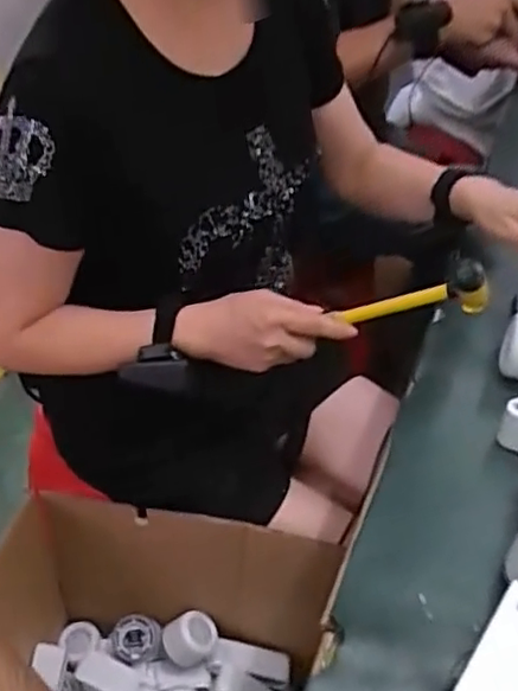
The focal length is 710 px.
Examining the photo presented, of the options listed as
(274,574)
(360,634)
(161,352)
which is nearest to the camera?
(360,634)

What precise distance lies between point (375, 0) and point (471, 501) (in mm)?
789

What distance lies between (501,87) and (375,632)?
130.9cm

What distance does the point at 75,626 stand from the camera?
36.40 inches

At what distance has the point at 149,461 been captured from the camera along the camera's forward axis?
82.7 centimetres

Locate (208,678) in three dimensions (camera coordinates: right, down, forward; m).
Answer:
(-0.064, 0.421, 0.860)

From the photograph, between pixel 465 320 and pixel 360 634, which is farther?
pixel 465 320

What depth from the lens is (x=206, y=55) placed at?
808 millimetres

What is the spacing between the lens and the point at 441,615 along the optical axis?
19.21 inches

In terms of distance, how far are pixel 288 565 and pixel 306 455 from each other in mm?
159

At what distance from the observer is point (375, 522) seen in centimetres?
54.4

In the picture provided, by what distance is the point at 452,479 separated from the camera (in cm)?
58.8

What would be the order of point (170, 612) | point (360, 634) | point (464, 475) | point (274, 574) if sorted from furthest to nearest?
point (170, 612)
point (274, 574)
point (464, 475)
point (360, 634)

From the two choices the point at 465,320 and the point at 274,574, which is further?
the point at 274,574

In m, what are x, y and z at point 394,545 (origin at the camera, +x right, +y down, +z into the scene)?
(0.100, 0.151, 0.531)

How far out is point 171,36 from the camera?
74.5 centimetres

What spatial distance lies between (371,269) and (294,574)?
2.126 ft

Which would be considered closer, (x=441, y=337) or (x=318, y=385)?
(x=441, y=337)

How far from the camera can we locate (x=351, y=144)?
2.821 ft

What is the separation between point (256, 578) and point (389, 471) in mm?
303

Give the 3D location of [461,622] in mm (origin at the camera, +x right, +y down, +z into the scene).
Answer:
(137, 189, 482)

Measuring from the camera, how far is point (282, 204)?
0.724 meters

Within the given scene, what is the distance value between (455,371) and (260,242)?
8.72 inches
